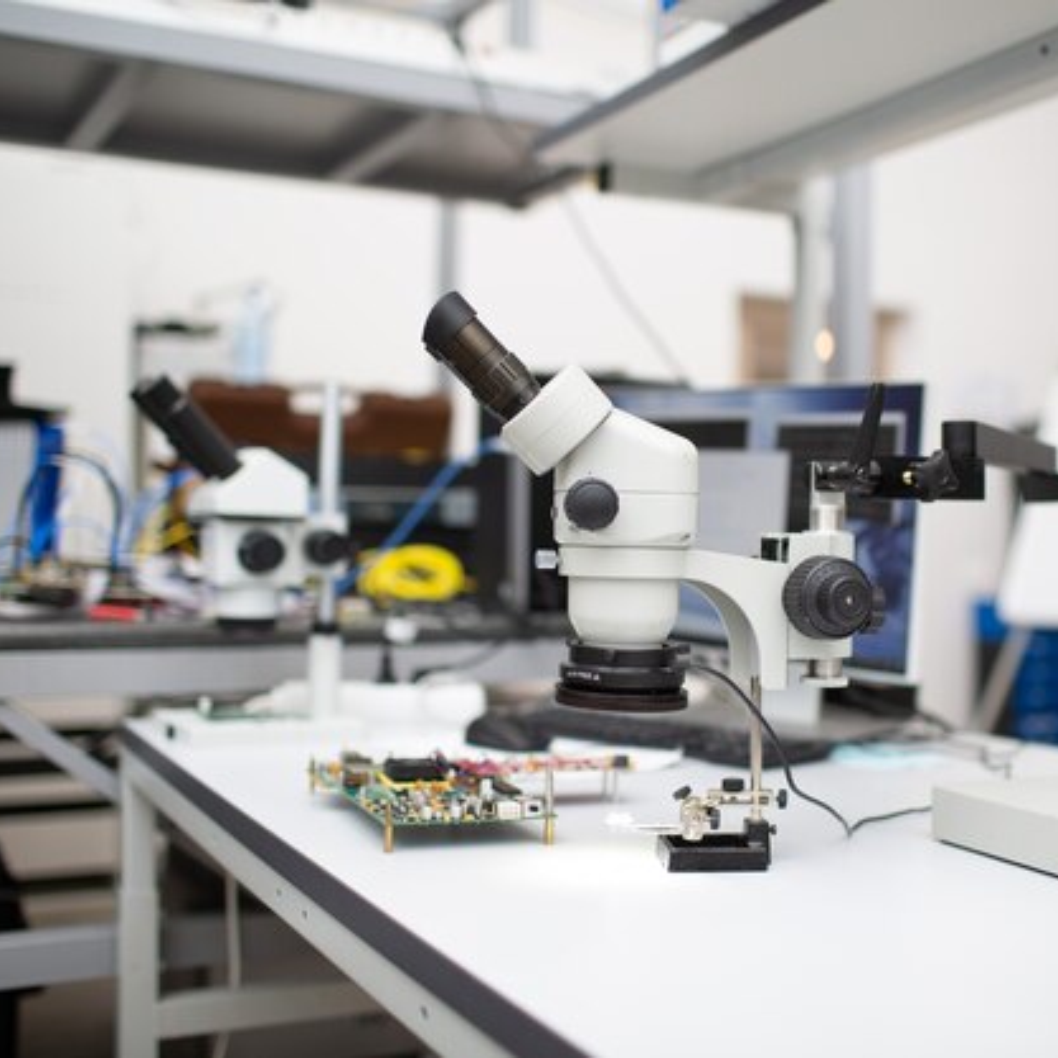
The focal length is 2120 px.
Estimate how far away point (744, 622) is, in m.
1.39
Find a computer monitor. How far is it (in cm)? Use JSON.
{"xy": [797, 450], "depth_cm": 193.3}
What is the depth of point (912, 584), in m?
1.83
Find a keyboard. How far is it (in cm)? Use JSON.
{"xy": [658, 734], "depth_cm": 179.4}
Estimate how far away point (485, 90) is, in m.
2.30
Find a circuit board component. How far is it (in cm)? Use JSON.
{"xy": [450, 790], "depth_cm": 143.8}
